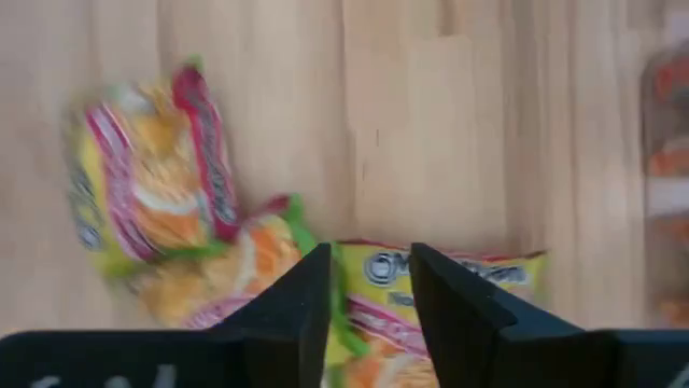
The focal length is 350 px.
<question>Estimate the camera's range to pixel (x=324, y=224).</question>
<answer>Its depth is about 25.9 cm.</answer>
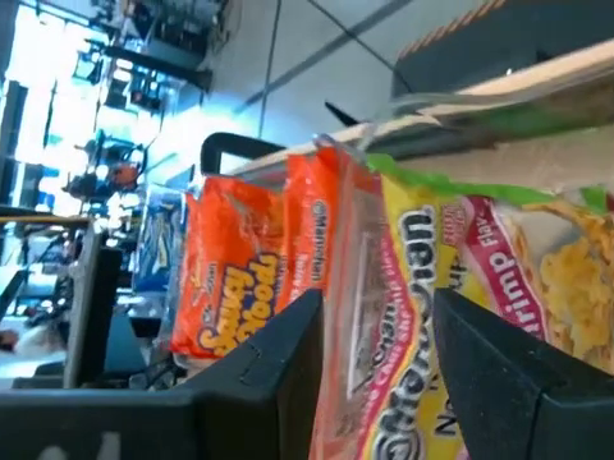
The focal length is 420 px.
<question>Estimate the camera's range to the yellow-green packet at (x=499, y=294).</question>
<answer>Its depth is about 14.1 cm.</answer>
